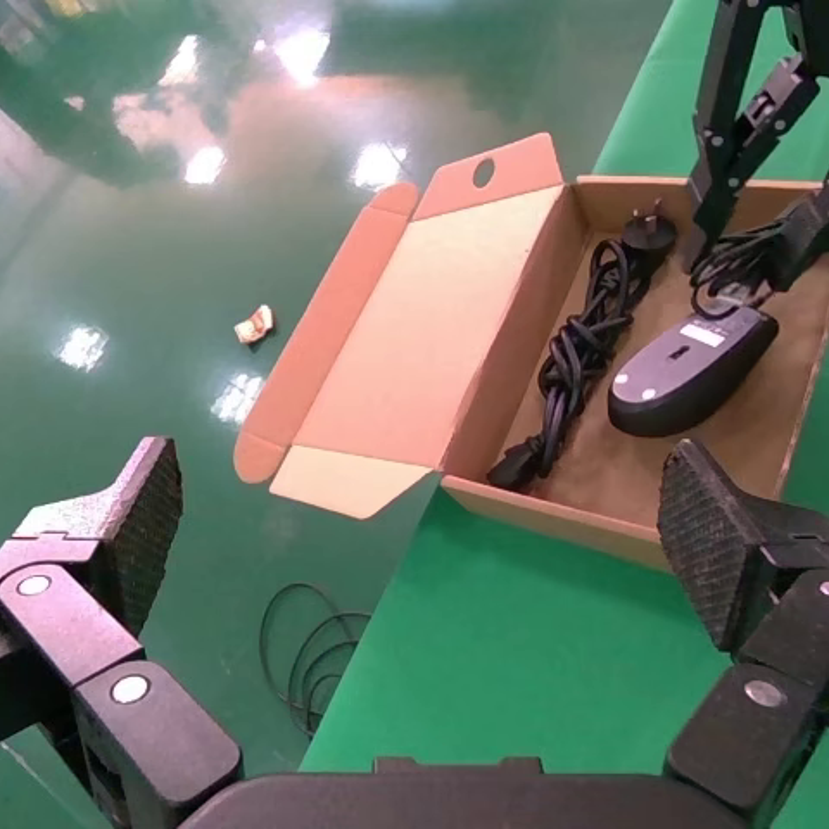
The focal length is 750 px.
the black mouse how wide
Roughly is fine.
Around 5 centimeters, I'd say.
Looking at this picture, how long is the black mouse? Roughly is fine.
I'd put the black mouse at 10 centimeters.
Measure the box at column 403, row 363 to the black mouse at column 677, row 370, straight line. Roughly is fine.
Around 19 centimeters.
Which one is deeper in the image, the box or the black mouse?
Probably the box.
